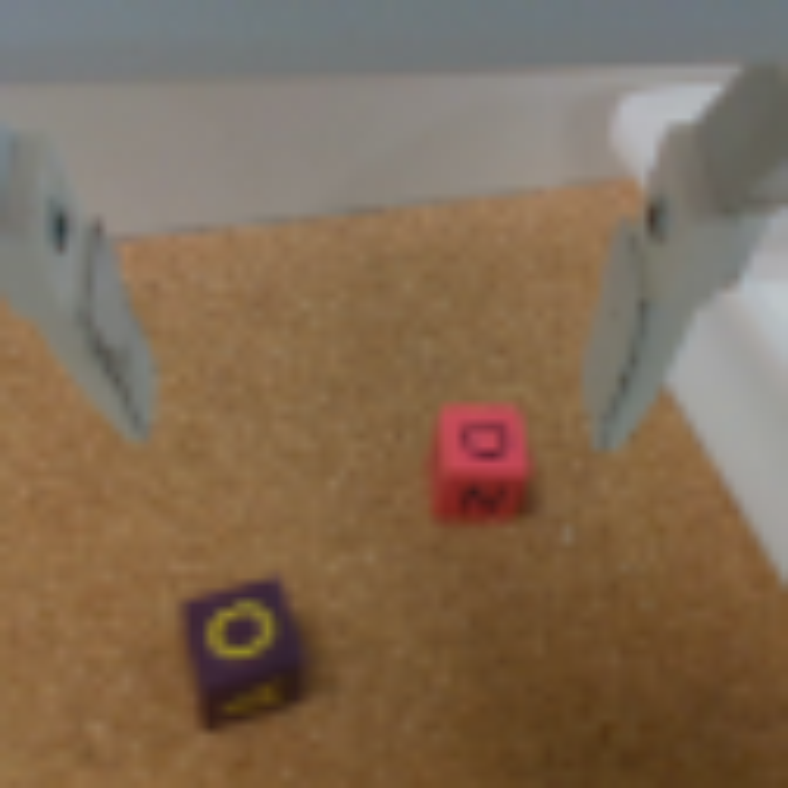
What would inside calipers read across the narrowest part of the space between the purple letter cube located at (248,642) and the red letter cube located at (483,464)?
about 8.1 cm
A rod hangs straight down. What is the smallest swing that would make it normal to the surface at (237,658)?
about 8 deg
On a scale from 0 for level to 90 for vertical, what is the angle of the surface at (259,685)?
about 84 deg
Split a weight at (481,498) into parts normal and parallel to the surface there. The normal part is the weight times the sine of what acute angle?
about 4 deg
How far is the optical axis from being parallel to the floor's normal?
about 39 deg
